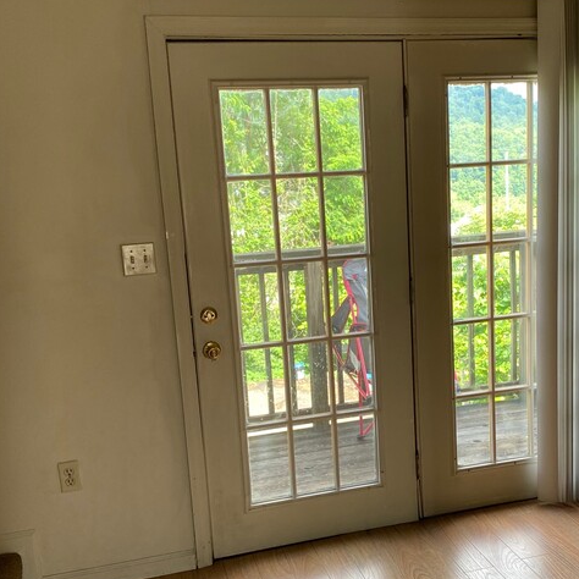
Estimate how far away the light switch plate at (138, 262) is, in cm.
264.8
